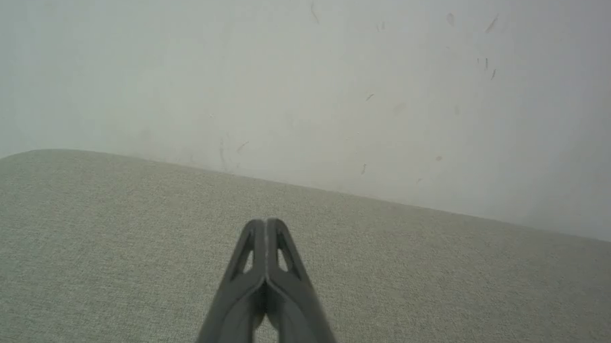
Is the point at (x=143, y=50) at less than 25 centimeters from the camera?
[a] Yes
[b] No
[b]
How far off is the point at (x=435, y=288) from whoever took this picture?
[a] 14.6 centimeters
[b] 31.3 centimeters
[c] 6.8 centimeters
[b]
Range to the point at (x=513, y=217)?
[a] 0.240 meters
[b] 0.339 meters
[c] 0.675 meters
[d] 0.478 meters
[c]
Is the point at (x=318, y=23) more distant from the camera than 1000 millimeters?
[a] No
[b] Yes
[a]
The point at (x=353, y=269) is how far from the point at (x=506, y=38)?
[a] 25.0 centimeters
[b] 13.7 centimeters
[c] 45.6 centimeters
[c]
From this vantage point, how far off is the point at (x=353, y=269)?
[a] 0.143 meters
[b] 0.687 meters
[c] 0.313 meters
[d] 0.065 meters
[c]
